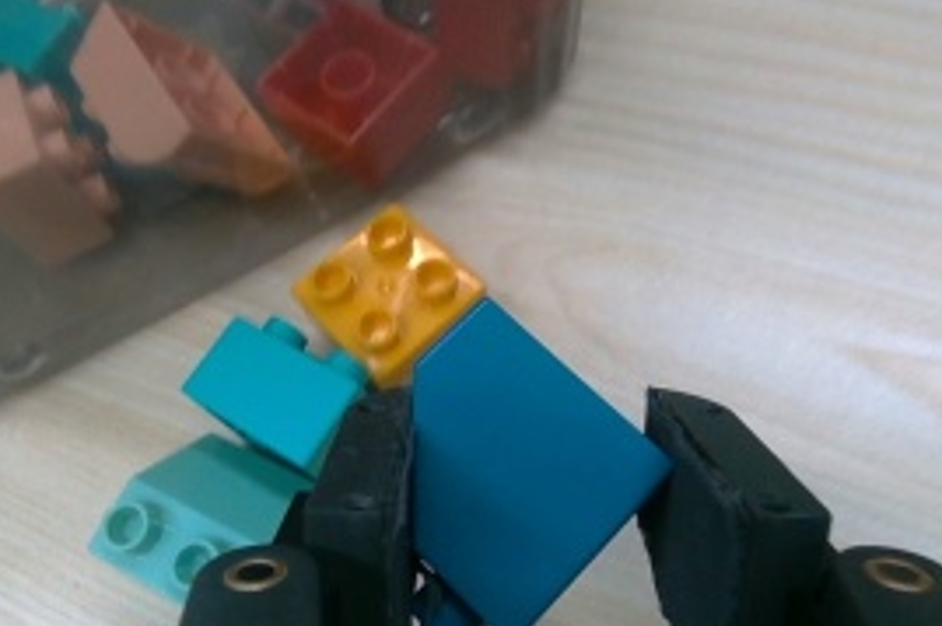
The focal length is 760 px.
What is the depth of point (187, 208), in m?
0.160
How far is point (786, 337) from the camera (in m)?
0.171
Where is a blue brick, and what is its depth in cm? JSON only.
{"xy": [537, 470], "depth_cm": 9.2}
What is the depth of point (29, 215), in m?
0.139
